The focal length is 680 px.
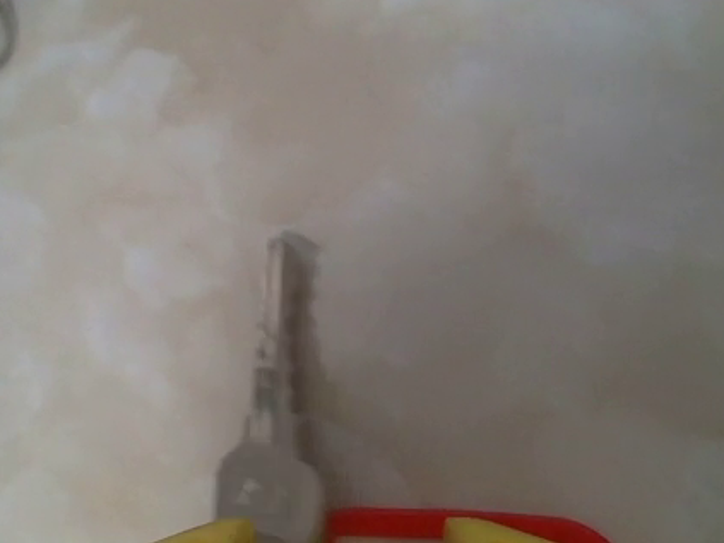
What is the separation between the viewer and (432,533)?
0.10 meters

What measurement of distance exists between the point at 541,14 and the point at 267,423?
7.4cm

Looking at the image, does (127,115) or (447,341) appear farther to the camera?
(127,115)

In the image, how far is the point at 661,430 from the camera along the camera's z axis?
86 millimetres

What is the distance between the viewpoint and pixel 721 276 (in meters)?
0.09

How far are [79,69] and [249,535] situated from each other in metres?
0.10

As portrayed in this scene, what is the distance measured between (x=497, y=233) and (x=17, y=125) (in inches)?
3.95

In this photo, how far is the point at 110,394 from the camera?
0.12 metres

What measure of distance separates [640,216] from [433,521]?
0.05 meters

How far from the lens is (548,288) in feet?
0.31

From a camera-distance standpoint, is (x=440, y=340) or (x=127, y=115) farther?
(x=127, y=115)

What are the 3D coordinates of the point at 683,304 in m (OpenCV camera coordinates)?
(0.041, 0.004, 0.087)

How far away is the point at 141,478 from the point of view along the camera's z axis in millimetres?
115

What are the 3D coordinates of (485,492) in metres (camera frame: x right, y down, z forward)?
(0.017, 0.031, 0.094)

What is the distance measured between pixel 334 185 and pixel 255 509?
5.2cm

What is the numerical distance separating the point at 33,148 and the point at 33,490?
67mm

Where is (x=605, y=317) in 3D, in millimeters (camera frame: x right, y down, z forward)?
(32, 6, 90)

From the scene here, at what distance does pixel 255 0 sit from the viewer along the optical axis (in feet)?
0.38

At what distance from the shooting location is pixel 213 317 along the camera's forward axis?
113 millimetres

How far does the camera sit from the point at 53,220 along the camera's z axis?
12.9 centimetres
